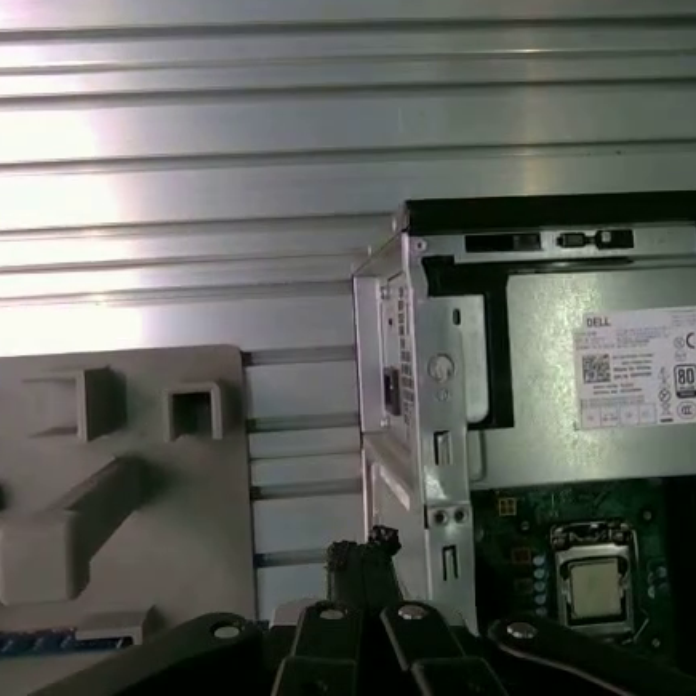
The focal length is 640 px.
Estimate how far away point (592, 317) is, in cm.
22.8
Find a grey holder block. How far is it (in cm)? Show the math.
Location: (77, 407)
Edges: (30, 412), (124, 401)
Size in pixels = √((124 - 30)² + (412 - 401)²) = 95 px
True size ≈ 5.3 cm
Distance from the camera = focal length × true size / size in pixels = 640 × 5.3 / 95 = 35.7 cm
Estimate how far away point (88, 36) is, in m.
0.378
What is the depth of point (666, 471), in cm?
22.9
